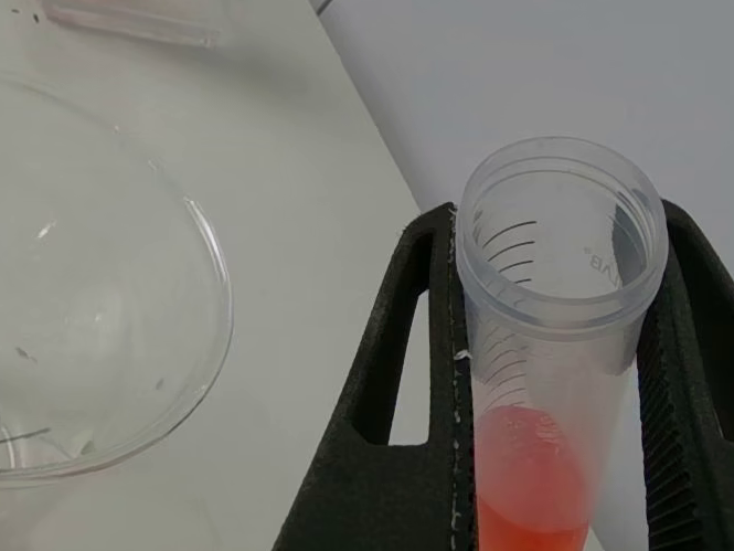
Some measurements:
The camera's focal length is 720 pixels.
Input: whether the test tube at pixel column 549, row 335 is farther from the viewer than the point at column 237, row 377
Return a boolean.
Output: False
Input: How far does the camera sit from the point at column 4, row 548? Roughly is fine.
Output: I'd estimate 20cm.
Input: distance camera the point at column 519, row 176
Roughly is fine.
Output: It's 12cm away.
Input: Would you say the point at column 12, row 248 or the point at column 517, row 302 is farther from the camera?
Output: The point at column 12, row 248 sits farther back.
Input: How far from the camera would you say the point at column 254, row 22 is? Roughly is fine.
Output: Approximately 40cm.
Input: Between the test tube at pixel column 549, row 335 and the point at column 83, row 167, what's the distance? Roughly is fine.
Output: About 10cm apart.
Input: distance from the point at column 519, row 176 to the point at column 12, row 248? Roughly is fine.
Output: Somewhere around 12cm.
